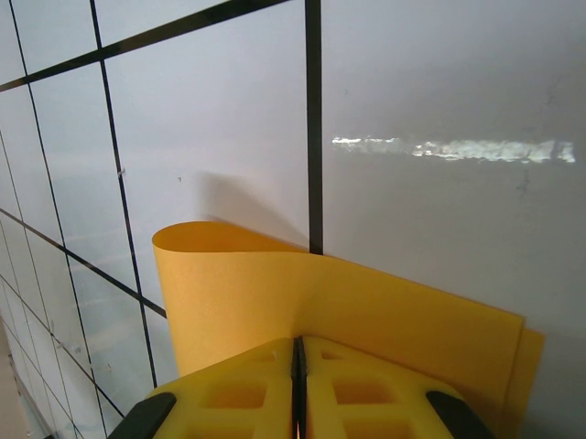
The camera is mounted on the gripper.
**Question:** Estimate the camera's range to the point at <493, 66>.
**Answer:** It's roughly 52 millimeters from the lens.

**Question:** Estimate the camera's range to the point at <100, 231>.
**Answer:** It's roughly 175 millimeters from the lens.

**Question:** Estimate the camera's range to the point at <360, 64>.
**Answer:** It's roughly 65 millimeters from the lens.

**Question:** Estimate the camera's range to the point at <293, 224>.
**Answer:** It's roughly 86 millimeters from the lens.

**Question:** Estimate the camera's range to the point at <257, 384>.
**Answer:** It's roughly 70 millimeters from the lens.

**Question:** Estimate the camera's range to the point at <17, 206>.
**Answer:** It's roughly 287 millimeters from the lens.

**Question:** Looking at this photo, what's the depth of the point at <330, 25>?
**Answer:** The camera is 67 millimeters from the point at <330, 25>.

